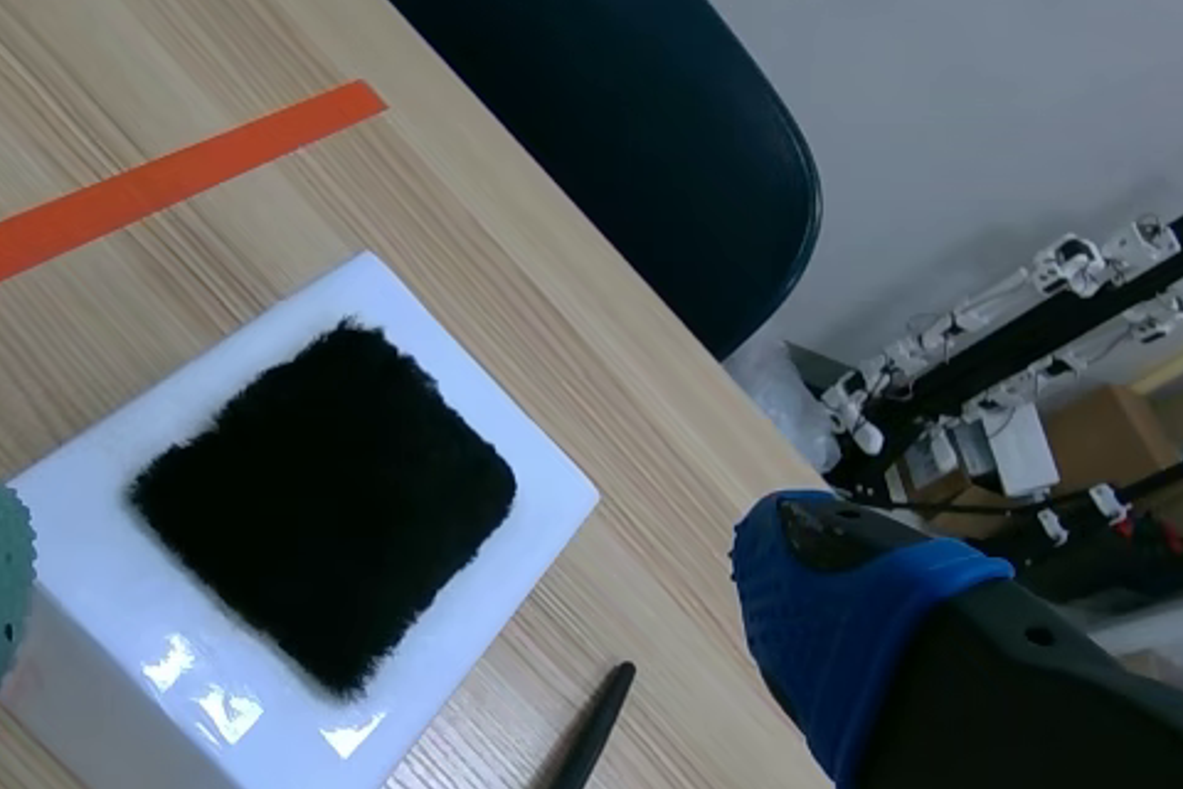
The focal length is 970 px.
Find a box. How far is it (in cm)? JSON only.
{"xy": [200, 733], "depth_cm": 21.5}
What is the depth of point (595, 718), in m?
0.367
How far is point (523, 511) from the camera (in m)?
0.291
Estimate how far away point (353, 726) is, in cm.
23.3
